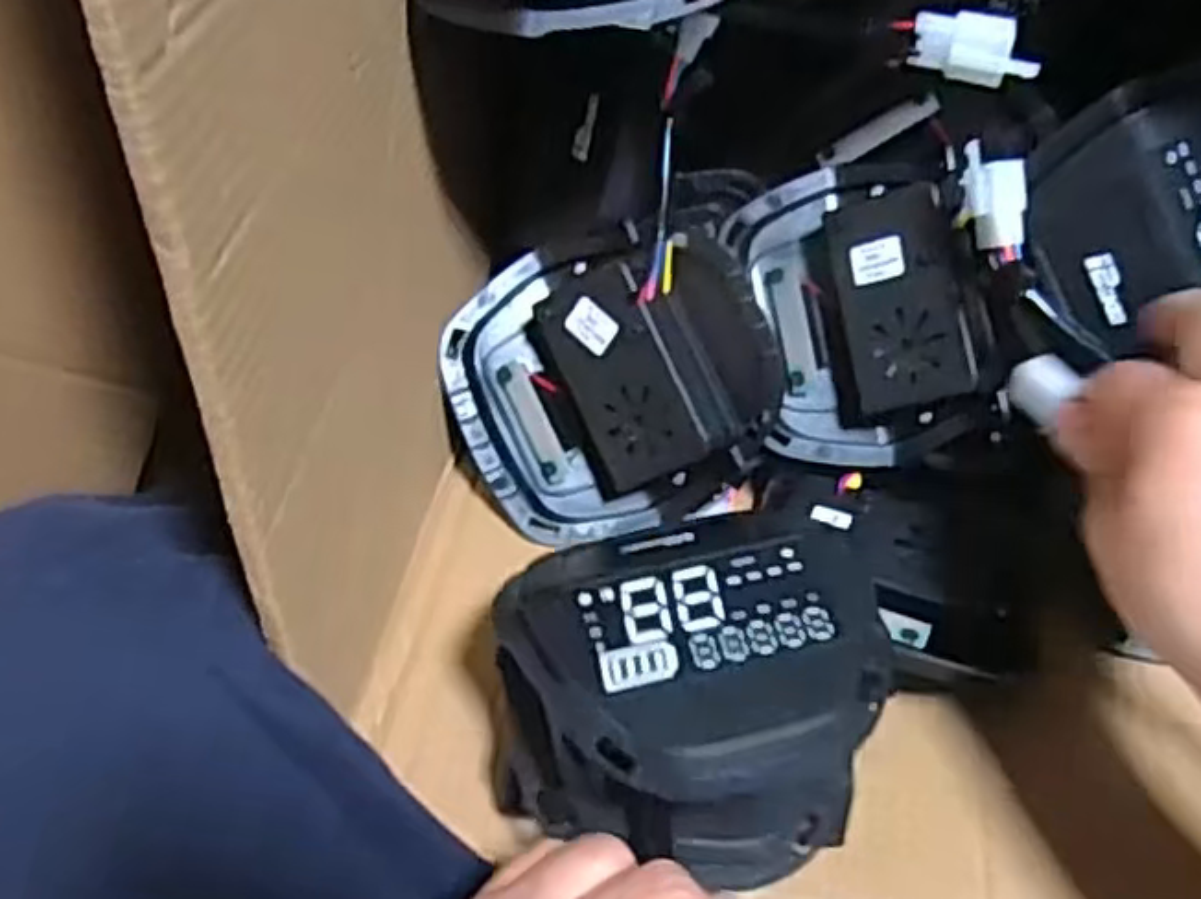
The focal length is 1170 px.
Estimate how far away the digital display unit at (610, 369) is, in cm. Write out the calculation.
Edges: (452, 425), (778, 343)
Real size ≈ 14.1 cm
Apparent size = sqrt((778 - 452)^2 + (425 - 343)^2) = 336 px
Distance = focal length * real size / apparent size = 1170 * 14.1 / 336 = 49.1 cm
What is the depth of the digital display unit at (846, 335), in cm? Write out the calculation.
Edges: (826, 167), (891, 469)
Real size ≈ 12.9 cm
Apparent size = sqrt((891 - 826)^2 + (469 - 167)^2) = 309 px
Distance = focal length * real size / apparent size = 1170 * 12.9 / 309 = 48.8 cm
